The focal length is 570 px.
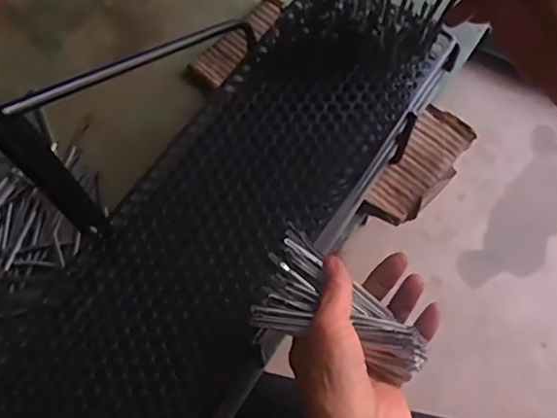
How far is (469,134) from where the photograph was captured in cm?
53.0

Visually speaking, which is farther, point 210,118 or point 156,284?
point 210,118

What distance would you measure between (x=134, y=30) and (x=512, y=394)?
0.885m

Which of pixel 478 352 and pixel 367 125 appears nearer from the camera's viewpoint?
pixel 367 125

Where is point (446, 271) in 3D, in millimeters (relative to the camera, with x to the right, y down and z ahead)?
(322, 120, 1077)

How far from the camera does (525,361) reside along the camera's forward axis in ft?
3.387

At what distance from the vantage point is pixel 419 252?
3.531 feet

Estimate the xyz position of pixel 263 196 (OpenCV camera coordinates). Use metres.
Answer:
(-0.011, -0.009, 0.424)

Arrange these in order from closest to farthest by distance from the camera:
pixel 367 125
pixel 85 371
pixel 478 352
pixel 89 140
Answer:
pixel 85 371
pixel 367 125
pixel 89 140
pixel 478 352

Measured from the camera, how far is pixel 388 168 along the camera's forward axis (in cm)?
51.7

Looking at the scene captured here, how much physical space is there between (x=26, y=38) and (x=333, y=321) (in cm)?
45.3

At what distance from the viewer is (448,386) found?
1024mm

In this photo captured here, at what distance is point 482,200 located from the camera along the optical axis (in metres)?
1.132

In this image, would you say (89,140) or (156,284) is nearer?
(156,284)

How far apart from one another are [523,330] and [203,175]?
84.8 centimetres

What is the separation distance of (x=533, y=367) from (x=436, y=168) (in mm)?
685

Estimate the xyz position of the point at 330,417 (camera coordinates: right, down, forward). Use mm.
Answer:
(27, 108, 293)

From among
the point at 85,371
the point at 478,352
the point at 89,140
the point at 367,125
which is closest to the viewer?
the point at 85,371

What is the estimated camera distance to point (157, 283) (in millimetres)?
398

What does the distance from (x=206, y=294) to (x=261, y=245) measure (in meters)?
0.051

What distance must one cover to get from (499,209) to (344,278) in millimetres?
869

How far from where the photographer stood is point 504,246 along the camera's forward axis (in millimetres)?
1116

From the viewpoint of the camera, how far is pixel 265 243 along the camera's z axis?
405 mm
